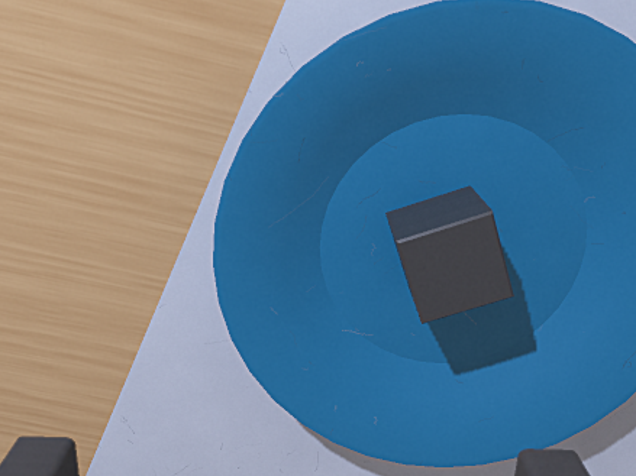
Where along the depth axis is the block @ 449,253, counting from the camera? (in metres) A rough figure will do. Digits only.
0.22

Where along the depth axis is the plate @ 555,188, counting from the camera? (in metres) A rough figure will do. Digits only.
0.25

Where along the depth axis is pixel 374,265, counting from the camera? (in metres) A rough figure will do. Digits only.
0.26

Where along the depth axis is pixel 248,266, counting from the camera? (in metres) A rough figure will do. Digits only.
0.24

